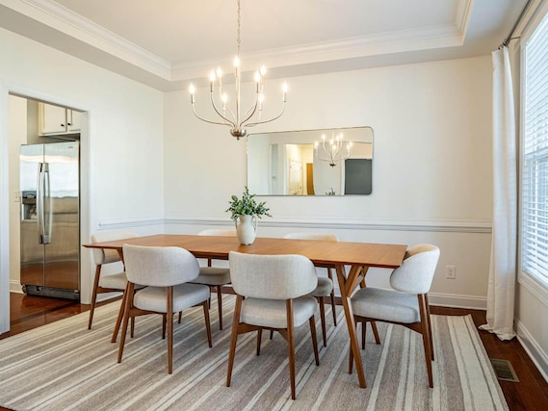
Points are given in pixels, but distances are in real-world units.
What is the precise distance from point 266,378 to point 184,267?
2.77 ft

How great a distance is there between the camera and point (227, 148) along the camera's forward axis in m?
4.76

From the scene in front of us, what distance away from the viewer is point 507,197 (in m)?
3.12

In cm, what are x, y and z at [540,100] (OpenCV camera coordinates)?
(178, -70, 264)

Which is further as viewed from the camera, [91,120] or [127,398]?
[91,120]

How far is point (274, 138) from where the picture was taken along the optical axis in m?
4.53

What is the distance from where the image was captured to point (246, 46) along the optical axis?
396 centimetres

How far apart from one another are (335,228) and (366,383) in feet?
7.11

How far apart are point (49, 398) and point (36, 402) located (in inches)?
2.6

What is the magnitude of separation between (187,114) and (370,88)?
7.41ft

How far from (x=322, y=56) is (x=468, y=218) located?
84.8 inches

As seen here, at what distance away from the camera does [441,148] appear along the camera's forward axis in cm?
393

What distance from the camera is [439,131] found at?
3.93 m

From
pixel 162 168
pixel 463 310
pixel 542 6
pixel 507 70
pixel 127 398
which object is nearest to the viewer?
pixel 127 398

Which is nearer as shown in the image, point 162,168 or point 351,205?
point 351,205

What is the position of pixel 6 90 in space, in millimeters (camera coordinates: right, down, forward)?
(-2186, -935, 3149)

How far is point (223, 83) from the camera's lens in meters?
4.68

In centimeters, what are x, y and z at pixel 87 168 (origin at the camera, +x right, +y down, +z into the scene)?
(-191, -37, 396)

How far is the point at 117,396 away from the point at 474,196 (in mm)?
3468

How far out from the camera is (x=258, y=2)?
10.0 ft

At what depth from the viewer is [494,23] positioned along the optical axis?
3.06m

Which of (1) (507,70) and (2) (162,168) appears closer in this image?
(1) (507,70)

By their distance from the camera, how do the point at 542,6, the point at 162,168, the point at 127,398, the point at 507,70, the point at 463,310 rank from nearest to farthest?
the point at 127,398, the point at 542,6, the point at 507,70, the point at 463,310, the point at 162,168
